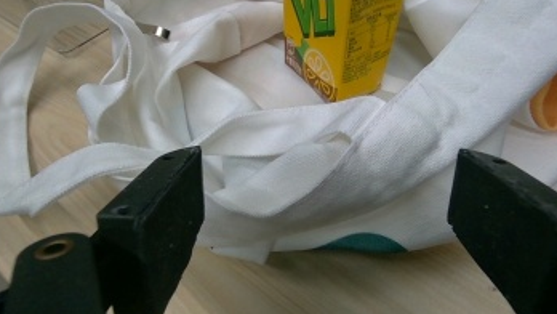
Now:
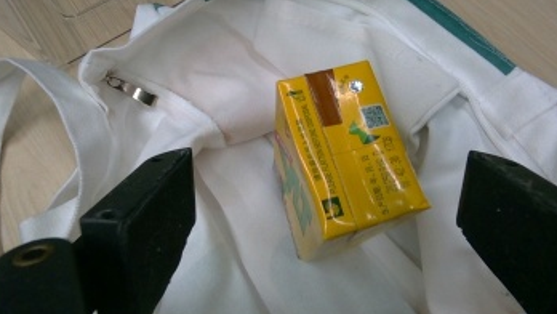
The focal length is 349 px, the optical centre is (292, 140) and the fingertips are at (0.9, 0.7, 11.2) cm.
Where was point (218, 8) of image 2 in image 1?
out of view
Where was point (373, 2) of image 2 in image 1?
out of view
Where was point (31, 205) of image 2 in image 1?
[65, 147]
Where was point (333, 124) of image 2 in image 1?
out of view
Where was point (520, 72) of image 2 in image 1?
out of view
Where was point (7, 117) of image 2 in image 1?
[30, 86]
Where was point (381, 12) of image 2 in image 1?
out of view
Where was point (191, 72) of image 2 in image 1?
[194, 13]
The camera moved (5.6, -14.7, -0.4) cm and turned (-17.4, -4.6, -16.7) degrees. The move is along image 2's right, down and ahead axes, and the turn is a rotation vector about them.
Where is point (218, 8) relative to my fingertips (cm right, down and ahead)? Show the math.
Match in image 1: out of view, so can't triangulate
Estimated depth ≈ 24.1 cm
Right of the camera = (x - centre x) * depth / focal length = (218 - 292) * 24.1 / 349 = -5.1 cm
Down from the camera = (y - centre y) * depth / focal length = (8 - 140) * 24.1 / 349 = -9.1 cm
From the fingertips = (right, down, depth) - fingertips = (-5.1, -9.1, 24.1) - (0.9, 0.7, 11.2) = (-6.0, -9.8, 12.9) cm
If I closed now, would that point be between the fingertips? no
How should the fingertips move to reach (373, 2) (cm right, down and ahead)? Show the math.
Match in image 1: out of view, so can't triangulate
Estimated depth ≈ 22.4 cm
Right of the camera = (x - centre x) * depth / focal length = (373 - 292) * 22.4 / 349 = 5.2 cm
Down from the camera = (y - centre y) * depth / focal length = (2 - 140) * 22.4 / 349 = -8.9 cm
From the fingertips = (right, down, depth) - fingertips = (5.2, -8.9, 22.4) - (0.9, 0.7, 11.2) = (4.3, -9.6, 11.2) cm
If I closed now, would that point be between the fingertips? no
